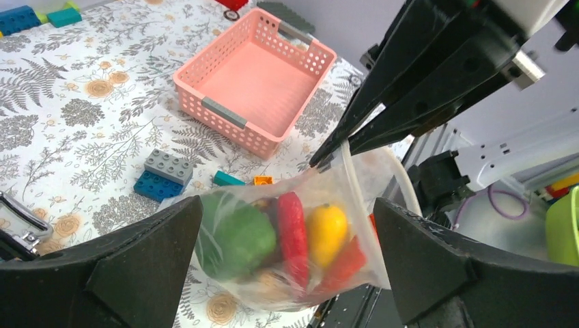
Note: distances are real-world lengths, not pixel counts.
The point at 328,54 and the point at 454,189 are 374 mm apart.
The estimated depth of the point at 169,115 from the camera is 530 mm.
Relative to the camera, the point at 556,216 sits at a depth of 652 mm.
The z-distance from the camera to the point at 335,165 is 188 mm.
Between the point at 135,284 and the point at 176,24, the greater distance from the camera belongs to the point at 176,24.
